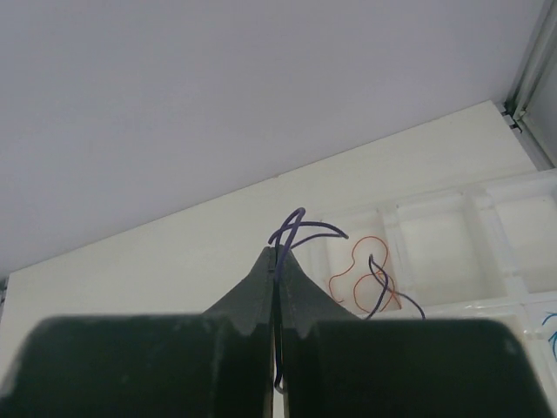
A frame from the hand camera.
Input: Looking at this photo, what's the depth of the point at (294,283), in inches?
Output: 3.9 inches.
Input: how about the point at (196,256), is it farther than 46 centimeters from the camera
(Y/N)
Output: Y.
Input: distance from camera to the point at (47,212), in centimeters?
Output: 62.5 centimeters.
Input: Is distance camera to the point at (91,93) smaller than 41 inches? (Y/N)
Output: Y.
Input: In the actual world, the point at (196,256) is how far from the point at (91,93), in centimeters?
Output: 33.5 centimeters.
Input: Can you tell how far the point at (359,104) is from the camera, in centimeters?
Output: 53.5 centimeters.
